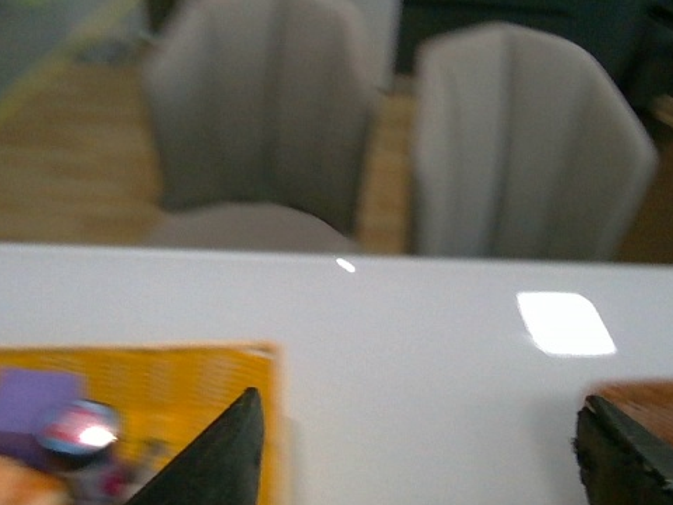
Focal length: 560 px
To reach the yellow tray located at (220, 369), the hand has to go left.
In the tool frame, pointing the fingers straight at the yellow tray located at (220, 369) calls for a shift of 12.6 cm to the left and 21.2 cm down.
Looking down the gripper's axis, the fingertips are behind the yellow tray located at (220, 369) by 28.7 cm.
